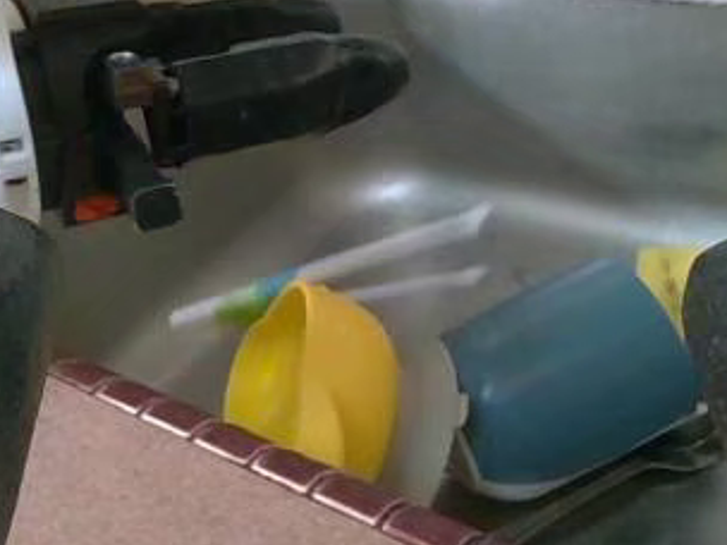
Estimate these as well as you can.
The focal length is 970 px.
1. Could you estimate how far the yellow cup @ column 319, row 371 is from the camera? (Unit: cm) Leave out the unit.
35.8
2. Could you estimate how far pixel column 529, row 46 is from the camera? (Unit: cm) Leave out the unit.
50.5
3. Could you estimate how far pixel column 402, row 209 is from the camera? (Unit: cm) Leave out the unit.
58.9
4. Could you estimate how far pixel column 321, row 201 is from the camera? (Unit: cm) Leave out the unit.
59.0
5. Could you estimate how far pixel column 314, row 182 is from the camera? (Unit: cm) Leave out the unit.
58.7
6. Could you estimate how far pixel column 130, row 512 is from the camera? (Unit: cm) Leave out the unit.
24.1
